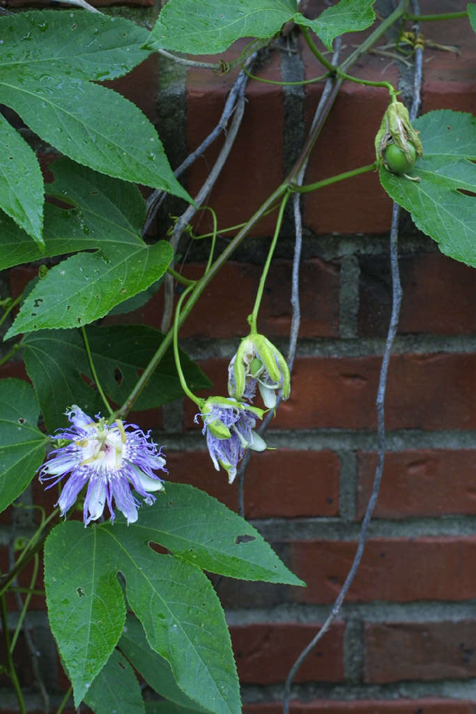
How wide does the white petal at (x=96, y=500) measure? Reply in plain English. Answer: The span of the white petal at (x=96, y=500) from edge to edge is 0.011 metres.
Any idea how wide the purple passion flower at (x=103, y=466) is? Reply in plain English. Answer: The span of the purple passion flower at (x=103, y=466) from edge to edge is 0.064 metres.
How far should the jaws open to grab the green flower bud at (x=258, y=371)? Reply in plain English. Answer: Side to side, the width of the green flower bud at (x=258, y=371) is about 0.035 metres.
